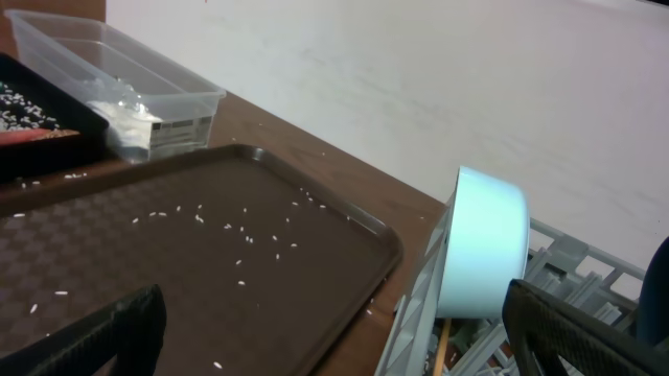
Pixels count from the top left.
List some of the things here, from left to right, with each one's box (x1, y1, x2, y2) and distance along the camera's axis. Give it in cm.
1. brown plastic tray: [0, 145, 401, 375], 33.7 cm
2. black tray: [0, 53, 109, 182], 35.3 cm
3. clear plastic container: [5, 9, 225, 162], 37.8 cm
4. gray dish rack: [374, 210, 645, 376], 41.6 cm
5. wooden stick: [433, 319, 452, 376], 30.4 cm
6. light blue bowl: [437, 167, 529, 319], 21.1 cm

